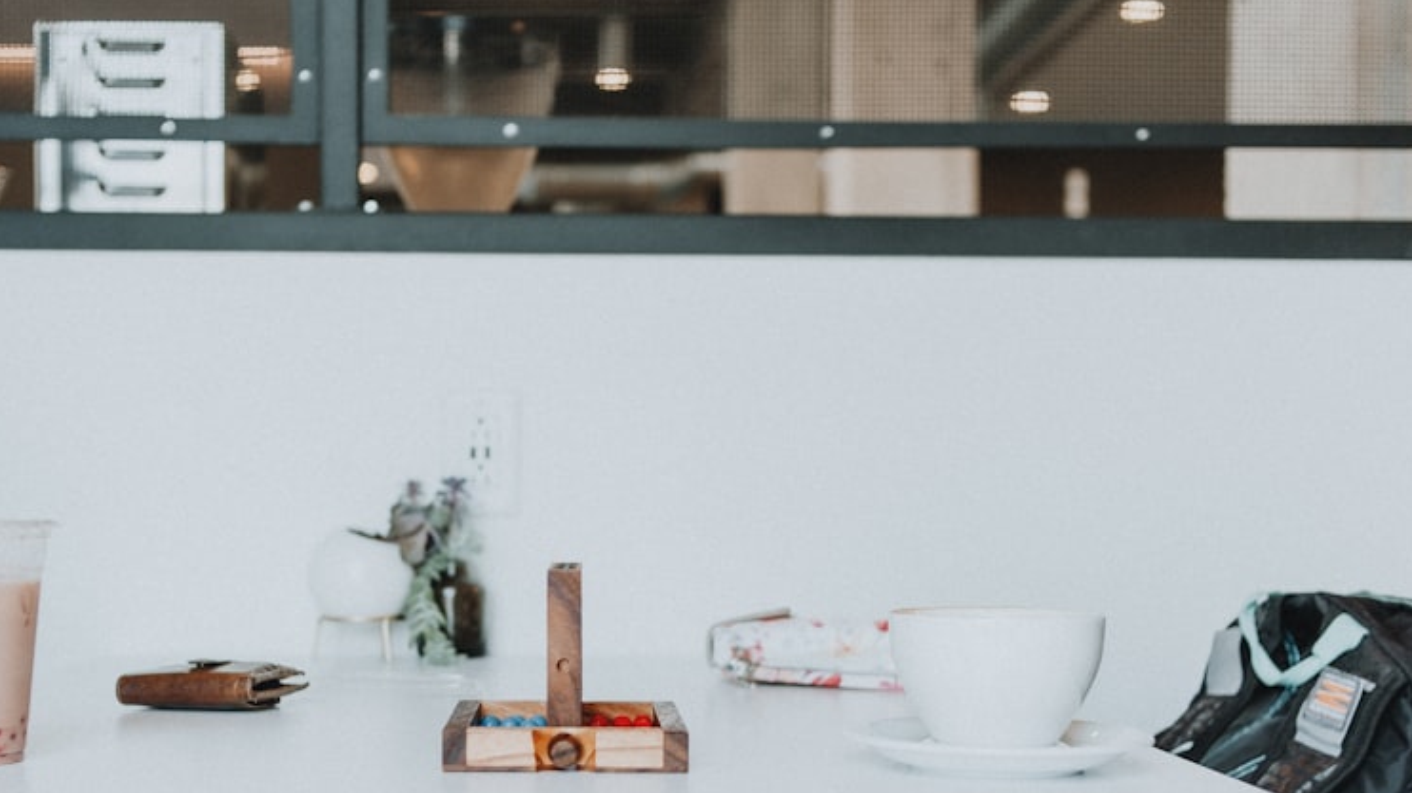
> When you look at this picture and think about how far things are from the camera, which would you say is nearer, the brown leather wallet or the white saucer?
white saucer
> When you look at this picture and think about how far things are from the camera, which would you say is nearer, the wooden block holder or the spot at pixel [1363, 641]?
wooden block holder
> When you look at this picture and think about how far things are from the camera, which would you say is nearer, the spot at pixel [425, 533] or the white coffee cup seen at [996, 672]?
white coffee cup seen at [996, 672]
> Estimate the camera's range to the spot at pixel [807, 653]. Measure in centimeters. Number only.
170
